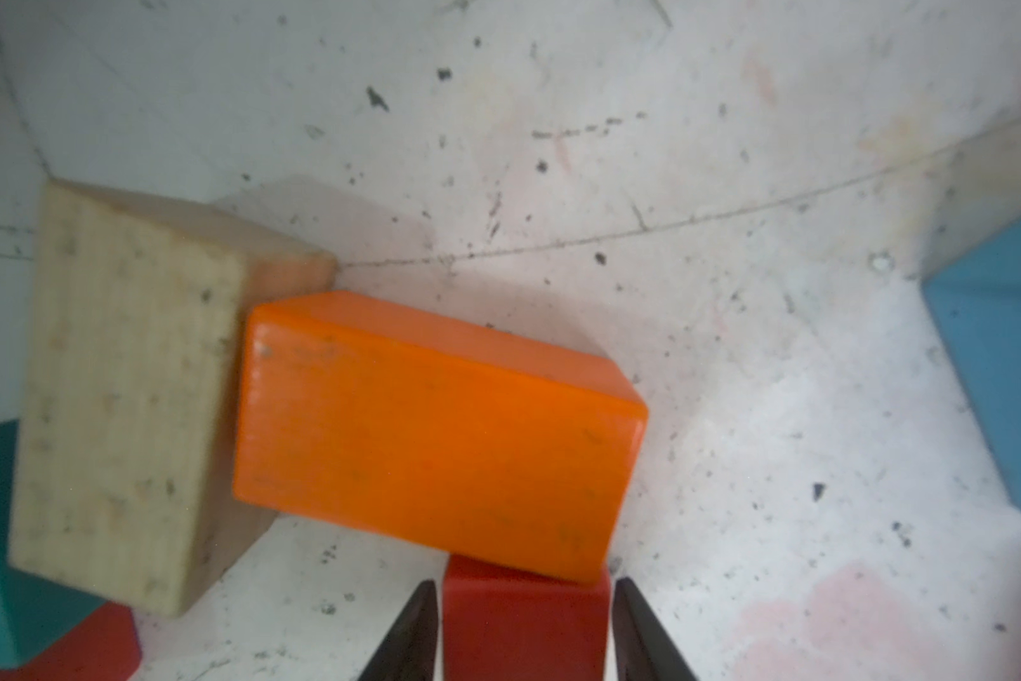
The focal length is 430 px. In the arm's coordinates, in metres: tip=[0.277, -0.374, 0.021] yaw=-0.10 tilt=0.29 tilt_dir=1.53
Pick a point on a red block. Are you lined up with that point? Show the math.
Red block: pixel (523, 650)
Spot straight below the gripper: (526, 606)
Error right in the image: about -0.001 m
Error up in the image: about 0.009 m (measured parallel to the ground, though from here the point appears below the landing spot)
Image right, in the arm's axes = (cos(yaw), sin(yaw)) = (cos(-0.10), sin(-0.10)) = (0.995, -0.100)
Image up, in the arm's axes = (-sin(yaw), cos(yaw)) = (0.100, 0.995)
Move = error right * image right + error up * image up = -0.001 * (0.995, -0.100) + 0.009 * (0.100, 0.995) = (0.000, 0.009) m
Goal = tip + move = (0.277, -0.374) + (0.000, 0.009) = (0.277, -0.365) m
Distance to move = sqrt(0.000^2 + 0.009^2) = 0.009 m
Lined up (within 0.02 m)? 0.009 < 0.02, so yes
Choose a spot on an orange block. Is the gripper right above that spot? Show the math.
Orange block: pixel (434, 441)
Spot straight below the gripper: (526, 606)
Error right in the image: about -0.014 m
Error up in the image: about 0.045 m
Image right, in the arm's axes = (cos(yaw), sin(yaw)) = (cos(-0.10), sin(-0.10)) = (0.995, -0.100)
Image up, in the arm's axes = (-sin(yaw), cos(yaw)) = (0.100, 0.995)
Move = error right * image right + error up * image up = -0.014 * (0.995, -0.100) + 0.045 * (0.100, 0.995) = (-0.009, 0.046) m
Goal = tip + move = (0.277, -0.374) + (-0.009, 0.046) = (0.268, -0.328) m
Distance to move = sqrt((-0.009)^2 + 0.046^2) = 0.047 m
Lined up (within 0.02 m)? 0.047 >= 0.02, so no
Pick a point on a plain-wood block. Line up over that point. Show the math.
Plain-wood block: pixel (123, 399)
Spot straight below the gripper: (526, 606)
Error right in the image: about -0.058 m
Error up in the image: about 0.050 m
Image right, in the arm's axes = (cos(yaw), sin(yaw)) = (cos(-0.10), sin(-0.10)) = (0.995, -0.100)
Image up, in the arm's axes = (-sin(yaw), cos(yaw)) = (0.100, 0.995)
Move = error right * image right + error up * image up = -0.058 * (0.995, -0.100) + 0.050 * (0.100, 0.995) = (-0.053, 0.056) m
Goal = tip + move = (0.277, -0.374) + (-0.053, 0.056) = (0.224, -0.318) m
Distance to move = sqrt((-0.053)^2 + 0.056^2) = 0.077 m
Lined up before moving (within 0.02 m)? 0.077 >= 0.02, so no
